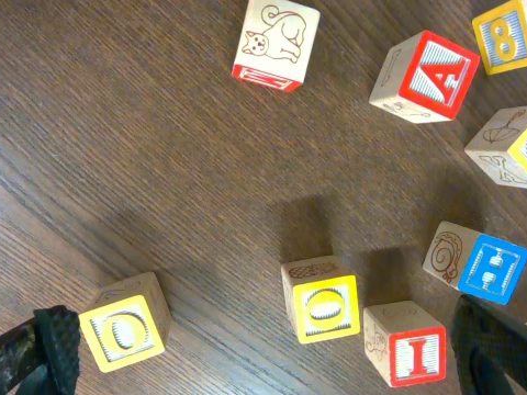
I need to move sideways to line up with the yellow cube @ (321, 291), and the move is 3.2 cm to the right.
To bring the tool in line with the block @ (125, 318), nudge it left.
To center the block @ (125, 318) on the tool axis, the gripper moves 5.6 cm to the left and 4.5 cm down.
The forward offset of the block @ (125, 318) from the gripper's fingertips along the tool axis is 4.7 cm.
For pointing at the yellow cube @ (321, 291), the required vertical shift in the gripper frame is down.
